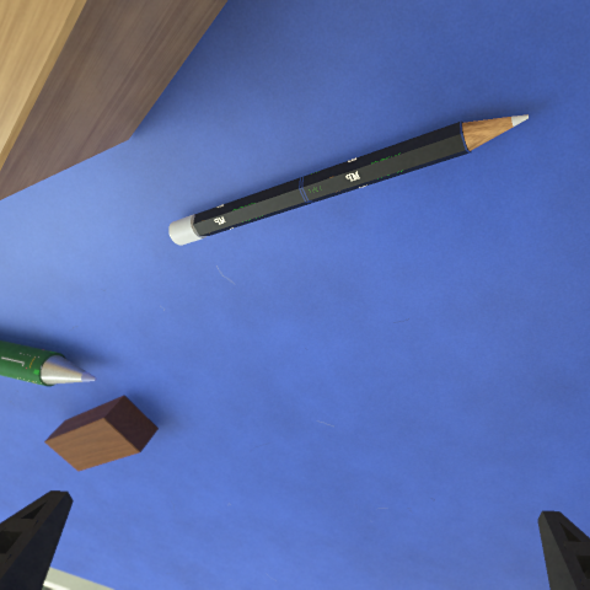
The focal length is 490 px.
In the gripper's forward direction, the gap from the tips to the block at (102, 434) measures 4.2 inches.
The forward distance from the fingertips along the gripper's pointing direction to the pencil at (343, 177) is 3.5 inches.
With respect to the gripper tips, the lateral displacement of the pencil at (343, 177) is 0.2 inches to the right.
